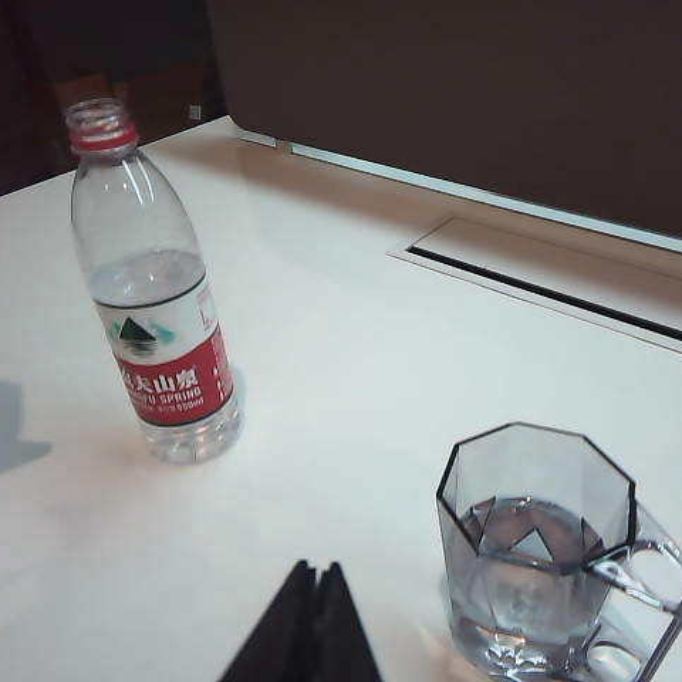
the way the mug located at (546,526) has to move sideways to be horizontally centred in the shot: left.
To place the mug located at (546,526) at the bottle located at (138,249), the robot would have to move it horizontally to the left in the image.
Along the image's vertical axis, the mug located at (546,526) is displaced from the bottle located at (138,249) in this direction: down.
